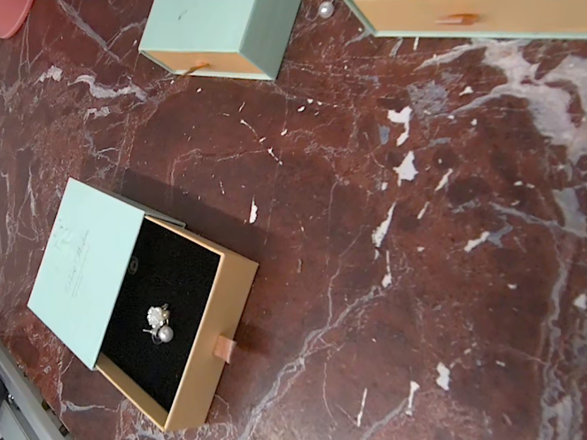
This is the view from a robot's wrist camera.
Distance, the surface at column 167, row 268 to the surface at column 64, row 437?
about 16.6 cm
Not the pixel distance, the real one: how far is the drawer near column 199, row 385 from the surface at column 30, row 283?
about 22.8 cm
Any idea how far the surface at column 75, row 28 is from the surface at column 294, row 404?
about 38.0 cm
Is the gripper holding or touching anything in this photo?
No, nothing can be seen being held or touched by a gripper.
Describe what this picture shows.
Mint green and tan sliding gift boxes sit on a reddish-brown marbled surface, and one is partly open with pearl jewelry on its black lining.
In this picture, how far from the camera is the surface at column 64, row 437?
about 32.7 cm
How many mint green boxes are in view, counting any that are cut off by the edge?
There are three mint green boxes in view.
